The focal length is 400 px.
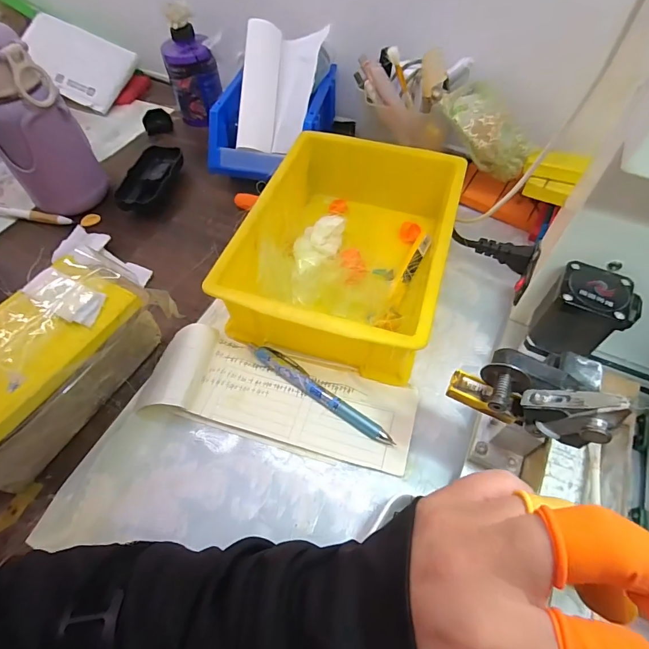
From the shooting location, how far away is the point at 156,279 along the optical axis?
16.31 inches

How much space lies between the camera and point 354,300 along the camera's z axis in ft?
1.241

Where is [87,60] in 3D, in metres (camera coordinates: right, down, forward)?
(-0.355, -0.395, 0.606)

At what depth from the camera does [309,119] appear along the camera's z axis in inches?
17.71

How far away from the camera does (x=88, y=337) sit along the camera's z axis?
0.274 metres

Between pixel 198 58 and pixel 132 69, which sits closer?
pixel 198 58

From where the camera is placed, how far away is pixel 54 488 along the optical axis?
0.296m

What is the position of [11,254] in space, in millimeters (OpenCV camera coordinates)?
(-347, -78, 444)

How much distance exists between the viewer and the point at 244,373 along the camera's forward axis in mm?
347

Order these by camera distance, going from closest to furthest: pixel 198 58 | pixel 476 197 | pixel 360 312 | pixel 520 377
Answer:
pixel 520 377
pixel 360 312
pixel 476 197
pixel 198 58

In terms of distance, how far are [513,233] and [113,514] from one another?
45.6 cm

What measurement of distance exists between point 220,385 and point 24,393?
13.4 centimetres

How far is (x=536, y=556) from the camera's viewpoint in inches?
4.36

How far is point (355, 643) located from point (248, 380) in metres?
0.236

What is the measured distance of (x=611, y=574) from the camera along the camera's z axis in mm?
105

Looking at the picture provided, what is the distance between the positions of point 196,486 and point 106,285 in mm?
164

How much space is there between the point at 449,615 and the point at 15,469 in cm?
30.0

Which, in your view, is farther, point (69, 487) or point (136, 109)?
point (136, 109)

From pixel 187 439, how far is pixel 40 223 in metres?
0.342

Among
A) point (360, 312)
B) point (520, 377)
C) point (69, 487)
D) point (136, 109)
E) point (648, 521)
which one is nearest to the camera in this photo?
point (520, 377)

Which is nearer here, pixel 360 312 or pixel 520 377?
pixel 520 377

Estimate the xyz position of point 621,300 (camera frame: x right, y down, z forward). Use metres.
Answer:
(0.189, -0.015, 0.262)

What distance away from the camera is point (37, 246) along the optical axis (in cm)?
44.9
